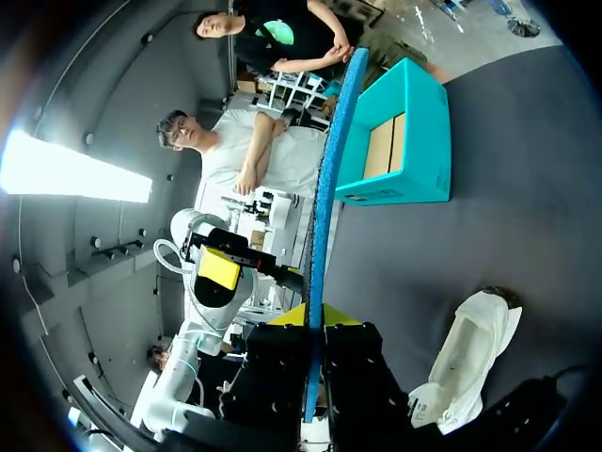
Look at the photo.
Compare the depth of the shoebox @ <396, 141> and the surface at <285, 84>; which is closer to the camera?
Answer: The shoebox @ <396, 141>.
Guess how far the surface at <470, 244> is from the lens.
Answer: 0.258 m.
What distance is the surface at <440, 307> from the camera at?
Answer: 0.287 m.
